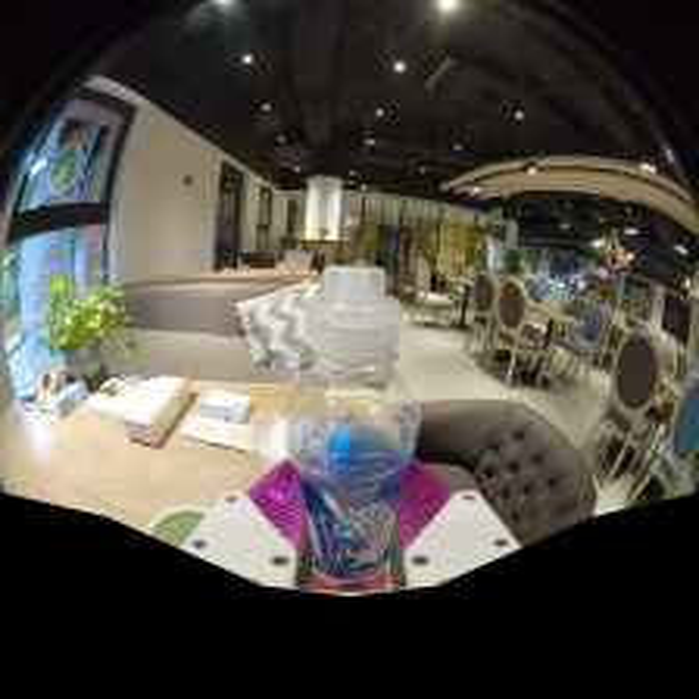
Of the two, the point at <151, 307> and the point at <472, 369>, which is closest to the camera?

The point at <151, 307> is in front.

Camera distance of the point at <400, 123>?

The camera is 2.95 m from the point at <400, 123>.

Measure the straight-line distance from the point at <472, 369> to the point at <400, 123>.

About 3.63 m apart.

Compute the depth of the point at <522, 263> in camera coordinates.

About 5.78 m from the camera.

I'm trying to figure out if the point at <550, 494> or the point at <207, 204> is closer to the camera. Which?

The point at <550, 494>, I think.

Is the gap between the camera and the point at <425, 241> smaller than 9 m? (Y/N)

Y

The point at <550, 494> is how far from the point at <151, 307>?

I get 2.02 m.

